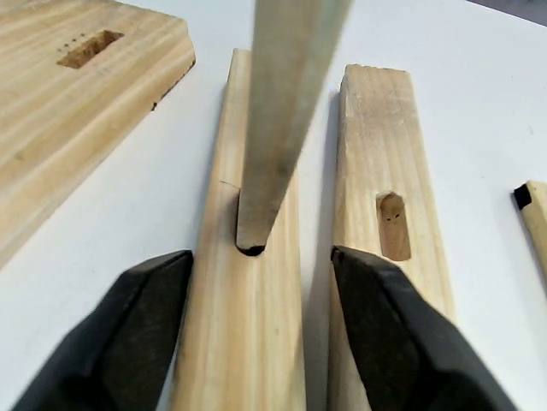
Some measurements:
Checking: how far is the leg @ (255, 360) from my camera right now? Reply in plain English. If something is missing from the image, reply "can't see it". The leg @ (255, 360) lies at roughly 79 mm from the camera.
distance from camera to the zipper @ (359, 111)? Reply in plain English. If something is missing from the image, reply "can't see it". can't see it
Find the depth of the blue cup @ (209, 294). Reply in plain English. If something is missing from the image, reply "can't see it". can't see it
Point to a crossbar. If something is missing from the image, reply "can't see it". (286, 111)
